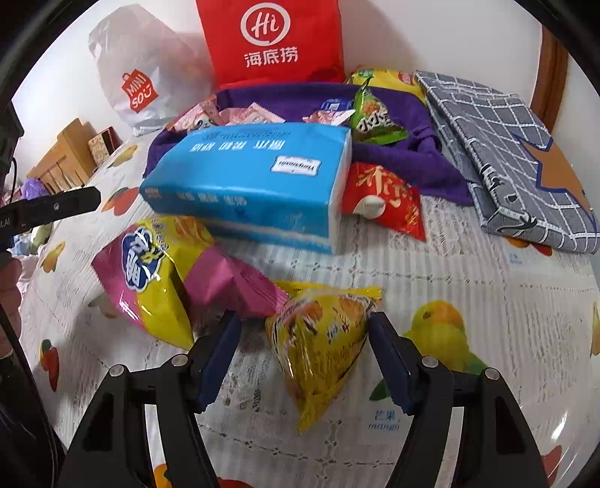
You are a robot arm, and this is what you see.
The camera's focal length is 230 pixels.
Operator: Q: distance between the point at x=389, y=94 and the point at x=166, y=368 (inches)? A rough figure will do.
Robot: That's roughly 15 inches.
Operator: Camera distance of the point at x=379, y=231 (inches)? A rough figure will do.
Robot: Maybe 7 inches.
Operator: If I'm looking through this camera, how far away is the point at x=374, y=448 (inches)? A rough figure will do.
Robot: 3 inches or so.
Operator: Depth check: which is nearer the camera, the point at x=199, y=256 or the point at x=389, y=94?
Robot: The closer one is the point at x=199, y=256.
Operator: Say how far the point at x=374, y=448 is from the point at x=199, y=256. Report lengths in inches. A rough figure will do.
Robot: ~5 inches
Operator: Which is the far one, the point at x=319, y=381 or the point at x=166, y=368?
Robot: The point at x=319, y=381, it's more distant.
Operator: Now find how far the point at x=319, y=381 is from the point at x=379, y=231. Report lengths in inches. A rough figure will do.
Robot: I'd say 5 inches.
